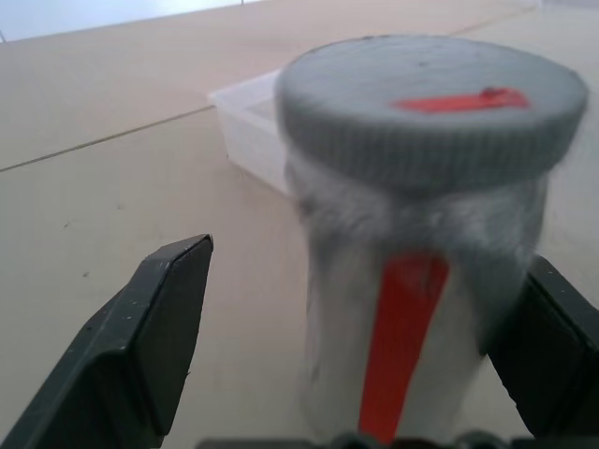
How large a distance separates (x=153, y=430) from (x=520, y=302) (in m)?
0.075

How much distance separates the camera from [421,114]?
60mm

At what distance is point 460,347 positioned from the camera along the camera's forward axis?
0.072 metres

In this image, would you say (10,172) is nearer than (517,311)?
No

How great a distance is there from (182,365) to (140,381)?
0.054ft

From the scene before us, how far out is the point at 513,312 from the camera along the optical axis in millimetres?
74

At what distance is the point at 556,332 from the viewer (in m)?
0.065

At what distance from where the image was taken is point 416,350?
0.071 m

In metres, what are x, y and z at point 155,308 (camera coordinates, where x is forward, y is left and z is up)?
(0.065, 0.026, -0.015)

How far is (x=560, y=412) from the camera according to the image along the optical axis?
65 mm

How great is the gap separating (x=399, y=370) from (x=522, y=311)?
27mm

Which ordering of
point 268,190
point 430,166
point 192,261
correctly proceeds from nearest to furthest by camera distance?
1. point 430,166
2. point 192,261
3. point 268,190

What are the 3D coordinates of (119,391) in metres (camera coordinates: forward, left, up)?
(0.061, 0.030, -0.028)

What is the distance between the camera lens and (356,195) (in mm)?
66

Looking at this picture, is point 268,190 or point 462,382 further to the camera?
point 268,190

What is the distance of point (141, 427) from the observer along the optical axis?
0.218 ft

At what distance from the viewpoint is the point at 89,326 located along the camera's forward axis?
0.207ft

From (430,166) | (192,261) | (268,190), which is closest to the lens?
(430,166)

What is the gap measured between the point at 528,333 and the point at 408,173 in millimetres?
41

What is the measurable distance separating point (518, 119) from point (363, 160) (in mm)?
25

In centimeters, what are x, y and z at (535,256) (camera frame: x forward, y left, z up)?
(7.7, -4.9, -0.7)

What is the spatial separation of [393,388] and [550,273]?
0.039 m

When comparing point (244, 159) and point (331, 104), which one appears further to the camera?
point (244, 159)
